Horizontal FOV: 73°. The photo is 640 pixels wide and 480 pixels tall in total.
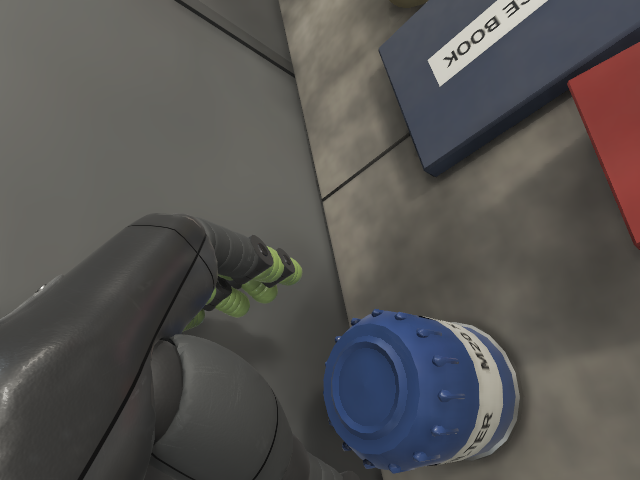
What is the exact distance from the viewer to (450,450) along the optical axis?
20.2 centimetres

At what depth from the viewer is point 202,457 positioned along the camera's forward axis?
0.305 feet

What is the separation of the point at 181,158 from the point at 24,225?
0.12 metres

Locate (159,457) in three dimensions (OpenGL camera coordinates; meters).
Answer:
(-0.034, -0.046, -0.091)

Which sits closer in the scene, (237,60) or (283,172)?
(283,172)

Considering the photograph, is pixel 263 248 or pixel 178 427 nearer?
pixel 178 427

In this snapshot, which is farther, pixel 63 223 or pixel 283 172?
pixel 283 172

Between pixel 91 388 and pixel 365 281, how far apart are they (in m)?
0.28

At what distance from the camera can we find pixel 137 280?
0.325ft

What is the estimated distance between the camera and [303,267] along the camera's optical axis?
1.125 ft

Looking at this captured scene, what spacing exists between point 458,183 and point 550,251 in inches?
3.14

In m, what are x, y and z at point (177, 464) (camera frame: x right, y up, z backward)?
(-0.031, -0.048, -0.092)

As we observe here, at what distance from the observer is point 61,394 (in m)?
0.07

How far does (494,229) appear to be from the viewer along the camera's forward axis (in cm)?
27.3

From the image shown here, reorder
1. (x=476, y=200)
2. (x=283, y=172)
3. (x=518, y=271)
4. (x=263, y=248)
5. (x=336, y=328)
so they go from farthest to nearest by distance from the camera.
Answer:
1. (x=283, y=172)
2. (x=336, y=328)
3. (x=476, y=200)
4. (x=518, y=271)
5. (x=263, y=248)

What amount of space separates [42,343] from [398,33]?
36.1 centimetres

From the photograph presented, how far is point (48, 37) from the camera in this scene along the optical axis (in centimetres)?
27.6

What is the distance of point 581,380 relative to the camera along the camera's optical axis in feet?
0.72

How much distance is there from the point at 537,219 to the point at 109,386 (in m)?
0.25

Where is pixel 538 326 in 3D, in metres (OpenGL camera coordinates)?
(0.123, -0.049, -0.241)

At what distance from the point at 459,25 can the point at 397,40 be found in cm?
5.9

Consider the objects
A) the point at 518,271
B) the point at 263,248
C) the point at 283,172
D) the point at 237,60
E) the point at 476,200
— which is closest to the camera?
the point at 263,248

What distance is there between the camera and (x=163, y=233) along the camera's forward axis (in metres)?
0.12
